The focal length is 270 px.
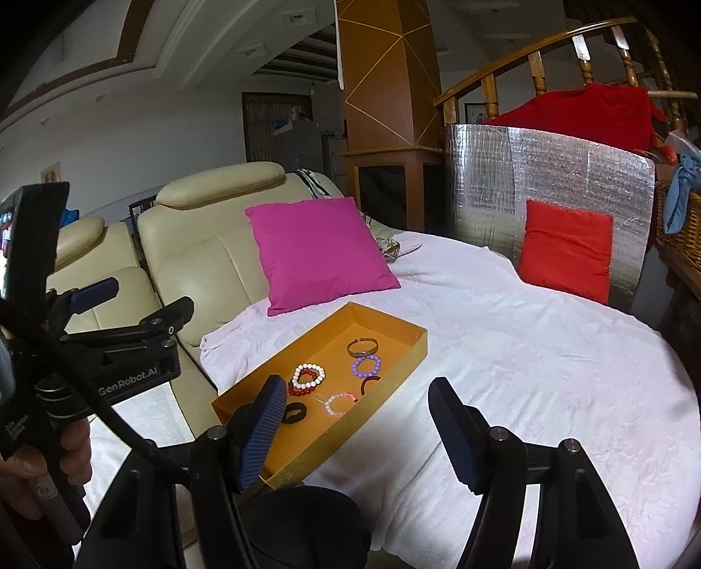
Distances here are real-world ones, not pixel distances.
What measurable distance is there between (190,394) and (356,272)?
0.542 meters

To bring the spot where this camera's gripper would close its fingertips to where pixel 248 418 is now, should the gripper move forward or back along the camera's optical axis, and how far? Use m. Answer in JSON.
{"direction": "back", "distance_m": 0.045}

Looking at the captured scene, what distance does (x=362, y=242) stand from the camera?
2.683ft

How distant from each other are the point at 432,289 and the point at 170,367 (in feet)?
2.473

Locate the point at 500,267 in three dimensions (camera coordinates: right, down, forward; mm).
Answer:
(477, -133, 784)

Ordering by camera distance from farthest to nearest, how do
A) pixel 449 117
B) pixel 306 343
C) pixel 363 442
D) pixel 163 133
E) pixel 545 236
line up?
1. pixel 163 133
2. pixel 449 117
3. pixel 545 236
4. pixel 306 343
5. pixel 363 442

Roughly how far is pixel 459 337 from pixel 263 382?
0.414 m

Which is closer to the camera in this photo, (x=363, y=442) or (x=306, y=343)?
(x=363, y=442)

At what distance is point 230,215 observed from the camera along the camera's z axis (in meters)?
0.832

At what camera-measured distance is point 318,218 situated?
0.794 metres

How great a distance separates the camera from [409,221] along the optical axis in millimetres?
1167

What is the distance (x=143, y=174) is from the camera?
2683 millimetres

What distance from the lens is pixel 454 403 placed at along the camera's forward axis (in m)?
0.095

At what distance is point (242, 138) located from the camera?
142.61 inches

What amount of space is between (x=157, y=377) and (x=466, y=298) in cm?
73.4

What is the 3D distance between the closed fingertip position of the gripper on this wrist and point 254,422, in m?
0.059

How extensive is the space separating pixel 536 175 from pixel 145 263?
162.8 centimetres

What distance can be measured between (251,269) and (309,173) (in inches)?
25.01

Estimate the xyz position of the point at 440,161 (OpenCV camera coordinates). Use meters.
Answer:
(0.415, -0.707, 1.113)

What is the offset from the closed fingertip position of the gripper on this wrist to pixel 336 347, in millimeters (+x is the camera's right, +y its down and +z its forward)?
(-40, 46, 428)

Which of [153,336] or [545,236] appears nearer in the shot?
[153,336]

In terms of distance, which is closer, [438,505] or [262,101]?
[438,505]

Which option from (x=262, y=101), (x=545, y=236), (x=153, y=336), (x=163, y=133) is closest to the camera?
(x=153, y=336)

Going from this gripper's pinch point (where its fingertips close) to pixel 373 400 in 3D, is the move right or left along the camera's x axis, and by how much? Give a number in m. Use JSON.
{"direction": "right", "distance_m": 0.027}

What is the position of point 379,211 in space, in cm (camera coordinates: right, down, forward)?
(11.9, -46.9, 125.4)

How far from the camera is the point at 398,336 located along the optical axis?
532 mm

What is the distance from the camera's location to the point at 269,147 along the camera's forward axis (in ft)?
13.335
